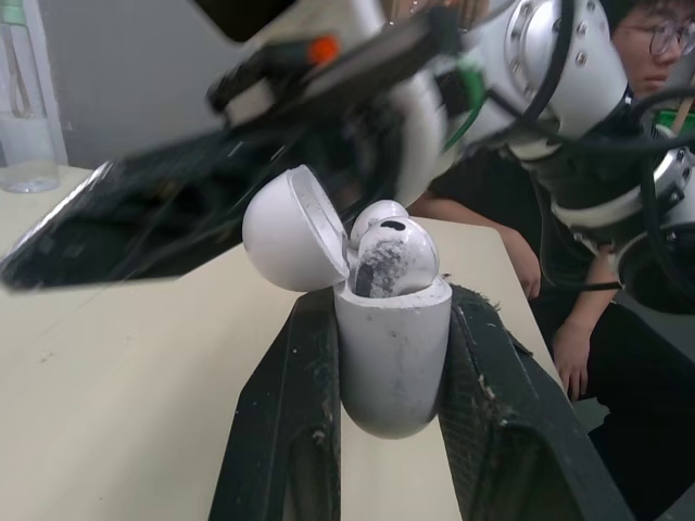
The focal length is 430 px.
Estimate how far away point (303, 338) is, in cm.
7.1
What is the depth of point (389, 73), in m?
0.10
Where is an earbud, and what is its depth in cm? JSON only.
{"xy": [396, 254], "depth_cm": 7.2}
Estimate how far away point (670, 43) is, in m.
0.88
